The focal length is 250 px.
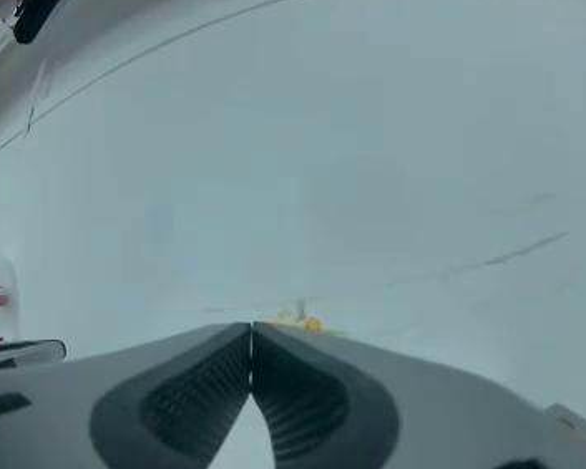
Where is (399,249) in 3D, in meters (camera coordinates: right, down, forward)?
(0.238, 0.036, 0.558)

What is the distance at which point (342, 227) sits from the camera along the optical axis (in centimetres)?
57.9

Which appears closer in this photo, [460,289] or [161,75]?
[460,289]

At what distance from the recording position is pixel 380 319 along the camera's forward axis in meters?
0.54

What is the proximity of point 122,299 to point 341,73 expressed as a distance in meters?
0.92

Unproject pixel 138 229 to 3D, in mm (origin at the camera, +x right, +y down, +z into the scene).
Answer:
(-451, -5, 653)

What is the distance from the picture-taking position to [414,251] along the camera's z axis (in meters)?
0.55

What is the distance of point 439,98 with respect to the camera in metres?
0.58

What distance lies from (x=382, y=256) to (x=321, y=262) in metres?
0.14

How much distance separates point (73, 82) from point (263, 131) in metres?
1.12

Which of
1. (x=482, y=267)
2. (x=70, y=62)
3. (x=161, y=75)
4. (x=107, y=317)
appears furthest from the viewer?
(x=70, y=62)

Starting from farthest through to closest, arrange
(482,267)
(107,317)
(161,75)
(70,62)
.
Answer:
(70,62), (161,75), (107,317), (482,267)

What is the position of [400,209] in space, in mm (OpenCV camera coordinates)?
(249, -53, 567)

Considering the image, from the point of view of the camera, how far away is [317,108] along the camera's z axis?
0.62 metres

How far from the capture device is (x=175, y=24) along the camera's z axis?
2.467 feet

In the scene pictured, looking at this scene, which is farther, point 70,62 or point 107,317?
point 70,62

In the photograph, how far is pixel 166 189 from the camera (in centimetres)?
65.6

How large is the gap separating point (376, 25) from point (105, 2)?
171.9 centimetres

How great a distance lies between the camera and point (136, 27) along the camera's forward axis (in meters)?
0.82

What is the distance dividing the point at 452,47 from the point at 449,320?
2.490 feet

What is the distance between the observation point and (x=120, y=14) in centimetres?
86.6

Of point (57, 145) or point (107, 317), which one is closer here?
point (107, 317)

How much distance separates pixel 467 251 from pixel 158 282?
770 millimetres
